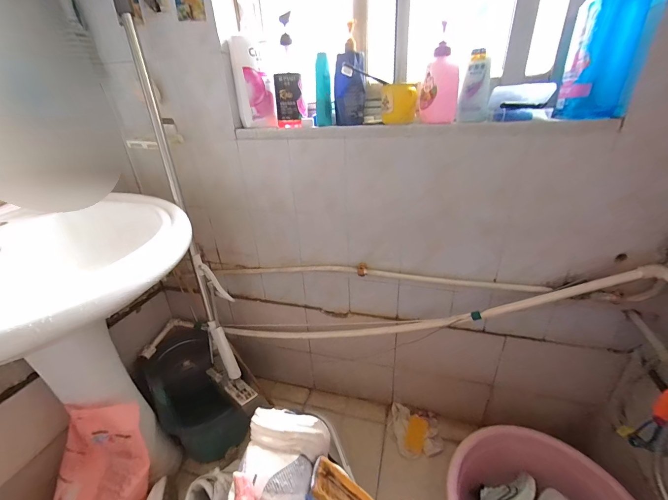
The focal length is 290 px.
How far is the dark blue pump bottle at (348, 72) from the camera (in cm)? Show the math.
Opposite edges: (350, 19), (349, 125)
Actual size ≈ 25.2 cm
Apparent size = √((350 - 349)² + (125 - 19)²) = 106 px
Depth = focal length × actual size / apparent size = 290 × 25.2 / 106 = 68.9 cm
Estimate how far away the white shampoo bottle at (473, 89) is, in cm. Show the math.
Opposite edges: (480, 48), (471, 121)
Actual size ≈ 16.1 cm
Apparent size = √((480 - 471)² + (121 - 48)²) = 74 px
Depth = focal length × actual size / apparent size = 290 × 16.1 / 74 = 63.1 cm
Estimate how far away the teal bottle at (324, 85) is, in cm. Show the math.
Opposite edges: (323, 52), (324, 126)
Actual size ≈ 18.3 cm
Apparent size = √((324 - 323)² + (126 - 52)²) = 74 px
Depth = focal length × actual size / apparent size = 290 × 18.3 / 74 = 71.7 cm
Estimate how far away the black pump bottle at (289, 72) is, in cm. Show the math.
Opposite edges: (283, 13), (294, 127)
Actual size ≈ 28.3 cm
Apparent size = √((294 - 283)² + (127 - 13)²) = 115 px
Depth = focal length × actual size / apparent size = 290 × 28.3 / 115 = 71.4 cm
